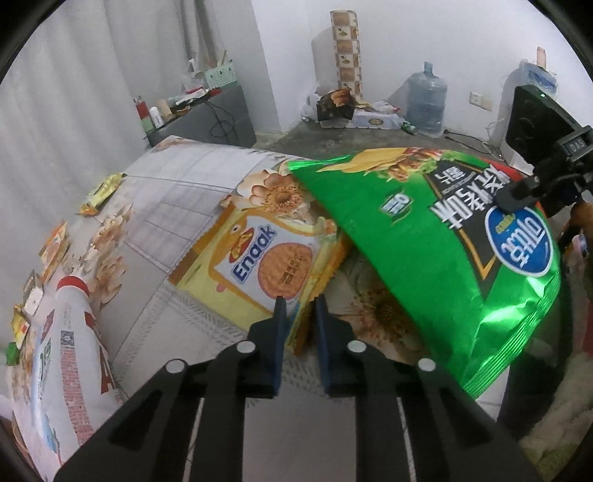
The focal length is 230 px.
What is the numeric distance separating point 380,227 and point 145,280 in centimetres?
18.5

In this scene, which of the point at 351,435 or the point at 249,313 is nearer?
the point at 351,435

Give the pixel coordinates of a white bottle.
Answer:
[70, 334]

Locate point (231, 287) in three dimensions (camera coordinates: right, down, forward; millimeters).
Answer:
(-43, 25, 146)

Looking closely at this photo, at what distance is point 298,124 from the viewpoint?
4.505ft

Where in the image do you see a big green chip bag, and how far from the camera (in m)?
[426, 241], 0.109 m

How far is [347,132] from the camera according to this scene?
1214 mm

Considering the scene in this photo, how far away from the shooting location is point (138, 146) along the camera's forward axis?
2.431 ft

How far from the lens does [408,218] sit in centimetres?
12.2

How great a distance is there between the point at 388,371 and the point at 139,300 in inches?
7.11

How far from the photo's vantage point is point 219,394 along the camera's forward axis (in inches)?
2.23

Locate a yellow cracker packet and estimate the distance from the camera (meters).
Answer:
[259,263], 0.153 meters

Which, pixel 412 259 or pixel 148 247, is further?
pixel 148 247

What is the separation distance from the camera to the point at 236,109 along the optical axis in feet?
3.337

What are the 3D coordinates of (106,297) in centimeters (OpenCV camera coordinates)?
(-18.0, 4.5, 15.9)

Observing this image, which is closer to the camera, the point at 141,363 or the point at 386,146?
the point at 141,363

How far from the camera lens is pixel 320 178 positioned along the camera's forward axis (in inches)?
6.56

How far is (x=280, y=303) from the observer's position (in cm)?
11.3

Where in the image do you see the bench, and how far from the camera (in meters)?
(156, 267), 0.169 meters

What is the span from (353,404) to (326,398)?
0.046 ft

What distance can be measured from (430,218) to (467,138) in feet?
5.450
